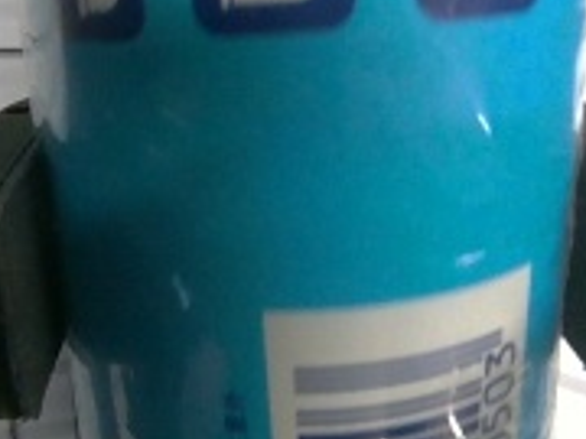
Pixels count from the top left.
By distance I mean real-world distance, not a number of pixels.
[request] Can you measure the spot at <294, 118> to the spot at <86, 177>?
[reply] 2.5 cm
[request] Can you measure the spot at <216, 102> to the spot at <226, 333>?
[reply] 2.3 cm
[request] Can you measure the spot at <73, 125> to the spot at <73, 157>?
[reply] 0.4 cm
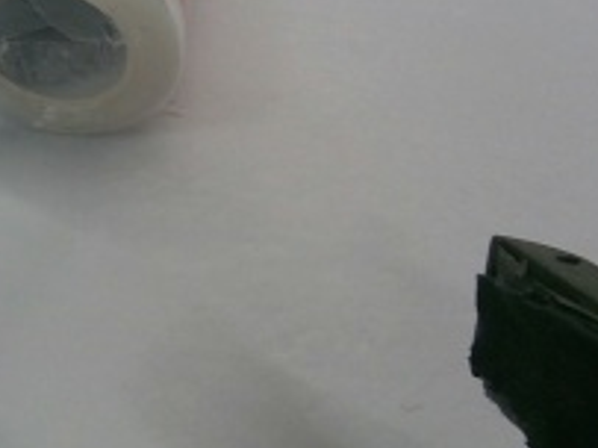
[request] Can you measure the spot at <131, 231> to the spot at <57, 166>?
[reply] 2.9 cm
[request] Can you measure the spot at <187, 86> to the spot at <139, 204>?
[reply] 4.2 cm
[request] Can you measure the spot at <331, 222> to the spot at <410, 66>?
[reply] 6.2 cm
